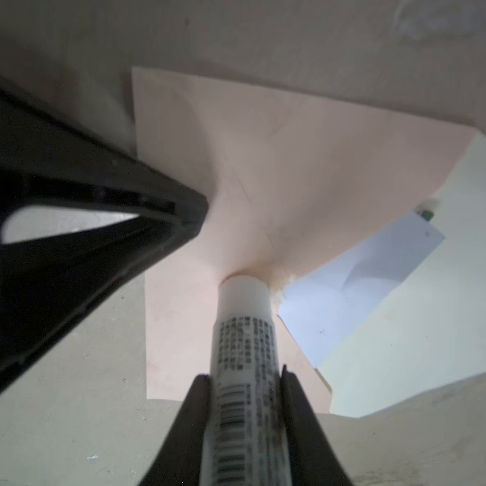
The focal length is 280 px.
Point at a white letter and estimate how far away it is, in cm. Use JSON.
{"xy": [345, 302], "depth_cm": 13.1}
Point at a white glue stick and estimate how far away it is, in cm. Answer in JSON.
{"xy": [245, 331], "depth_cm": 9.3}
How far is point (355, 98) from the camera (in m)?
0.09
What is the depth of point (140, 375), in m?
0.16
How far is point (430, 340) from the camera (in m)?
0.15
